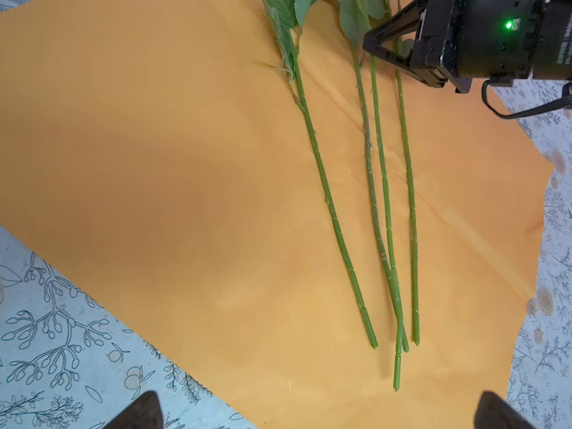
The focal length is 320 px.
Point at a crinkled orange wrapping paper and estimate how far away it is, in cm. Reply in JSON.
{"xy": [103, 111], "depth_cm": 24.1}
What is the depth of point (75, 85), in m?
0.24
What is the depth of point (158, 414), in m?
0.09
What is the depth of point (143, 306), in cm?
22.6
